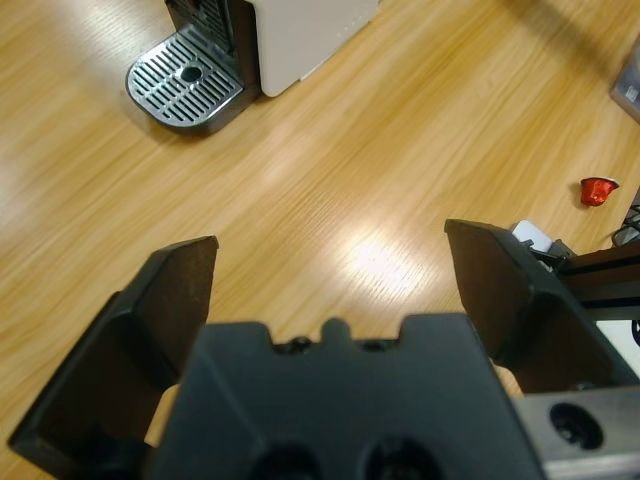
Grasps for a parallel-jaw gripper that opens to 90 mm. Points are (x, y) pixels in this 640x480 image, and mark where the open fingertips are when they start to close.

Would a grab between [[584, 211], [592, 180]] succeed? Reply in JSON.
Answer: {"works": true}

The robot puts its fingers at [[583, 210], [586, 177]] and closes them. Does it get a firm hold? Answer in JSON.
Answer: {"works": true}

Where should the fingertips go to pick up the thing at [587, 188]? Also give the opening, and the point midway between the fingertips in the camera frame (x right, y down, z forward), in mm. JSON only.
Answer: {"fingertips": [[571, 197], [612, 198]], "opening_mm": 62, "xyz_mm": [306, -71, 337]}

